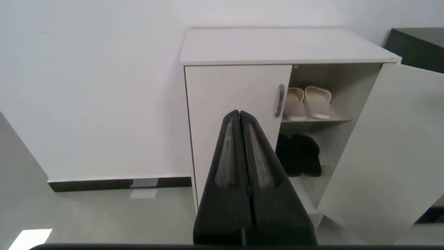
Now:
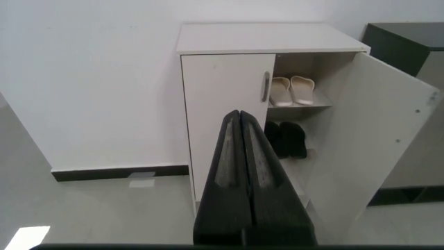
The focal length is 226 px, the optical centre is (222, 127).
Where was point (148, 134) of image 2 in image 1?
[150, 144]
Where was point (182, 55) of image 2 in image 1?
[185, 66]
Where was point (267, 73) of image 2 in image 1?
[282, 86]
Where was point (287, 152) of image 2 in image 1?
[299, 168]
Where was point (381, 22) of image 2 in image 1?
[407, 27]
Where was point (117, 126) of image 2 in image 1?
[117, 136]
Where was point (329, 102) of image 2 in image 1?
[348, 116]
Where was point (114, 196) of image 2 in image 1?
[113, 209]
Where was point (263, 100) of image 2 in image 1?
[276, 115]
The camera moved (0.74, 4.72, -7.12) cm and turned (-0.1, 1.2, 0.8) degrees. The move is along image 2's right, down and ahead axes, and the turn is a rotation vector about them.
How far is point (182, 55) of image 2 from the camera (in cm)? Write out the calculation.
In image 1: (185, 66)
Lens distortion: small
Corrected for the turn = (185, 66) rotated by (0.1, -1.2, -0.8) degrees = (179, 66)
Shift in y = 66 - 55 = 11 px
Pixels from centre = 66 - 127 = -61 px
Depth = (focal length × move down - pixels from centre × move ahead) / shift = (226 × 4.72 - (-61) × (-7.12)) / 11 = (1066.72 - 434.32) / 11 = 632.4 / 11 = 57.5 cm
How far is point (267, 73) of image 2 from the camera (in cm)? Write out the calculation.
In image 1: (282, 86)
Lens distortion: small
Corrected for the turn = (282, 86) rotated by (0.1, -1.2, -0.8) degrees = (276, 85)
Shift in y = 85 - 73 = 12 px
Pixels from centre = 85 - 127 = -42 px
Depth = (focal length × move down - pixels from centre × move ahead) / shift = (226 × 4.72 - (-42) × (-7.12)) / 12 = (1066.72 - 299.04) / 12 = 767.68 / 12 = 64.0 cm
